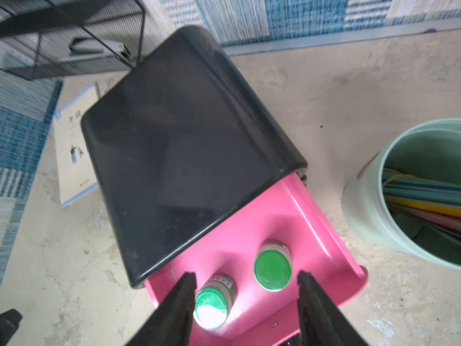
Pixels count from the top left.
Euclidean distance, fingertips → the green-lidded jar at (x=215, y=297)? In centimeters, please.
=> 9.4
